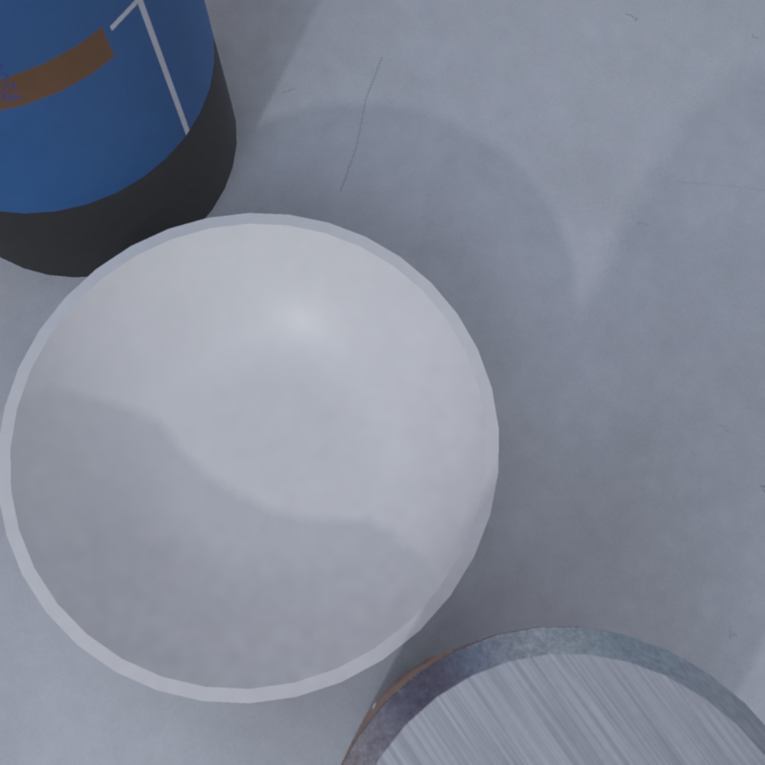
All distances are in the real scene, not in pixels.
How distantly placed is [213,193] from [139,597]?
11.6cm

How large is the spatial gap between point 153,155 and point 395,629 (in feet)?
0.42

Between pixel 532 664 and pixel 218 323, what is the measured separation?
0.492ft

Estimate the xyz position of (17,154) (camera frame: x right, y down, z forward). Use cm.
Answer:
(-8.0, -5.0, 21.0)

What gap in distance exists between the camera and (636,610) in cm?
24.6

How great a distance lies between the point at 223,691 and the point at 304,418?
0.08 m

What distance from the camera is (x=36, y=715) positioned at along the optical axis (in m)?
0.24

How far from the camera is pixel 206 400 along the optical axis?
0.26 metres

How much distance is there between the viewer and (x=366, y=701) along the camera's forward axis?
239 mm

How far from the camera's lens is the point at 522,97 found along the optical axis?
0.29 meters

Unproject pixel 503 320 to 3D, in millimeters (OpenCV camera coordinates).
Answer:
(34, -18, 269)

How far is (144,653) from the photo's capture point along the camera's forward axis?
0.712 ft

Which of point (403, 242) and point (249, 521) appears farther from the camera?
point (403, 242)

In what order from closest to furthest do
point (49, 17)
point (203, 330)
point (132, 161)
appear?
point (49, 17), point (132, 161), point (203, 330)

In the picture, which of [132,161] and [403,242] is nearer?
[132,161]

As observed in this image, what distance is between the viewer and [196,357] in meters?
0.26

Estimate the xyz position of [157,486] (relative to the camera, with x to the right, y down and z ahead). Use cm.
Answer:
(-5.9, 2.8, 25.1)

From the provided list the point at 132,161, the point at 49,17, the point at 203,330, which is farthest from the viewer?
the point at 203,330

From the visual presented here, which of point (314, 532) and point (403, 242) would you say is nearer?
point (314, 532)

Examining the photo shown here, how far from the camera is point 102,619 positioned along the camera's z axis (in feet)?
0.72

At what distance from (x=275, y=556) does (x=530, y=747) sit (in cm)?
12.3

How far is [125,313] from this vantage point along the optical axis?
0.25m

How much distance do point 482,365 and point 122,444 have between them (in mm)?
97
